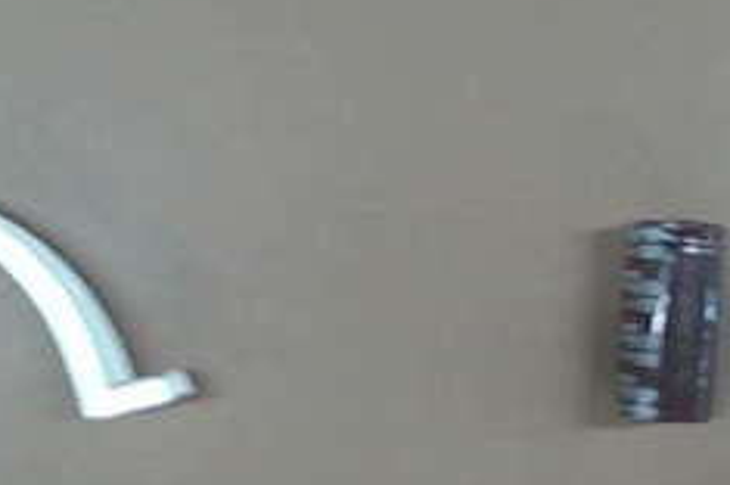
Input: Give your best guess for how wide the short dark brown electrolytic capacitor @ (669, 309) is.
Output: 29 millimetres.
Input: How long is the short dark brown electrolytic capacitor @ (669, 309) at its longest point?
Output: 61 millimetres.
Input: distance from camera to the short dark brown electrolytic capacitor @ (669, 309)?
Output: 363 millimetres.
